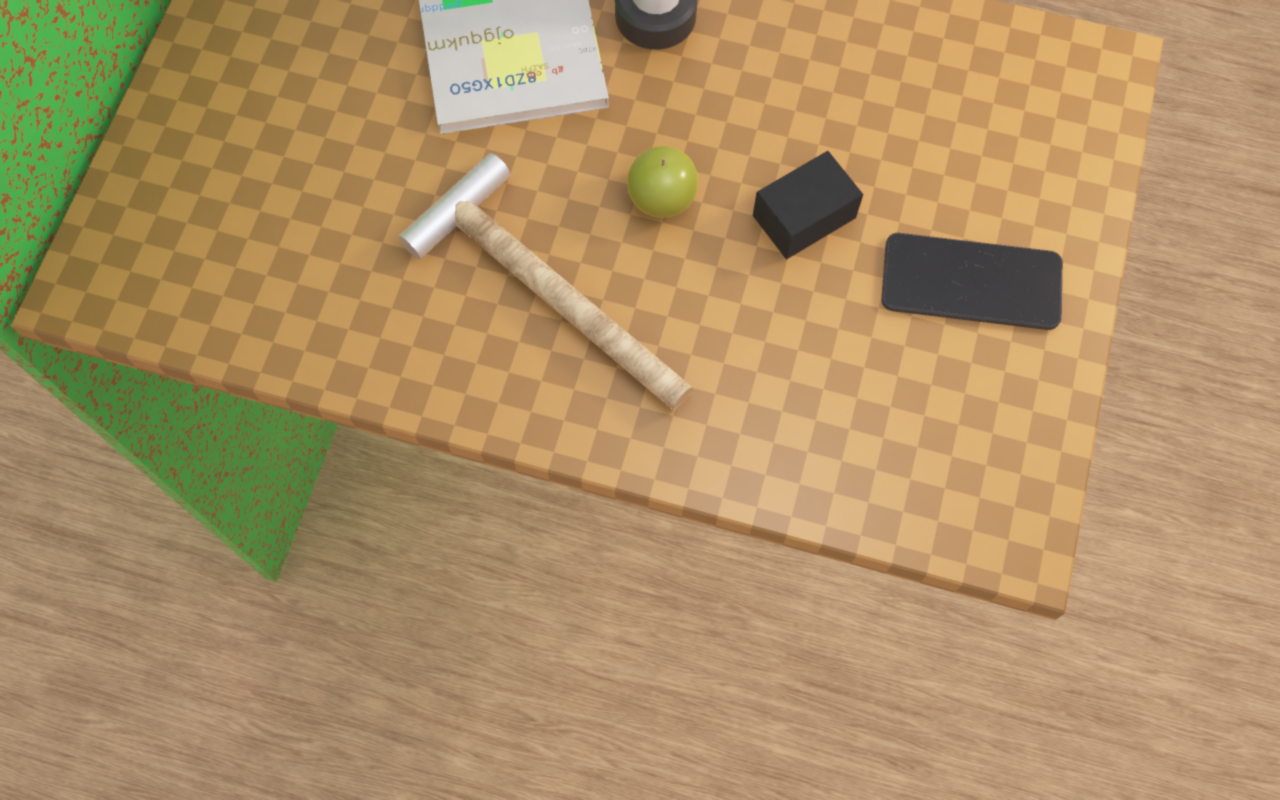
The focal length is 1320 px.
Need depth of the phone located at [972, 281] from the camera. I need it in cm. 113.0
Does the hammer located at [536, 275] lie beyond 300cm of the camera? No
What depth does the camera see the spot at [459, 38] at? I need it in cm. 120.8
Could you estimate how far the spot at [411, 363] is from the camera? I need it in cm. 111.2
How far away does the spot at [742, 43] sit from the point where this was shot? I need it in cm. 122.5
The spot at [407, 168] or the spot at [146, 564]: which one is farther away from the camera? spot at [146, 564]
